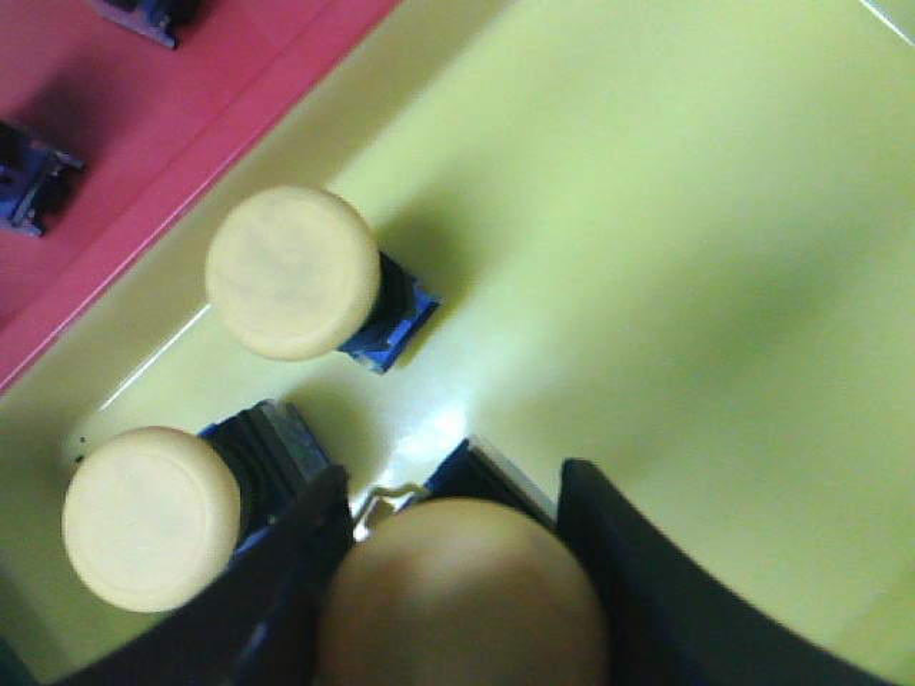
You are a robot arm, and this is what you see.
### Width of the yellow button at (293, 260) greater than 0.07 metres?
No

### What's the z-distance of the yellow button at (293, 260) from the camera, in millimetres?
Somewhere near 153 millimetres.

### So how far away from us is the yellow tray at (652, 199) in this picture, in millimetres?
It's roughly 215 millimetres from the lens.

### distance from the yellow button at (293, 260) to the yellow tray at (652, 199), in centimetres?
Roughly 11.7 centimetres in a straight line.

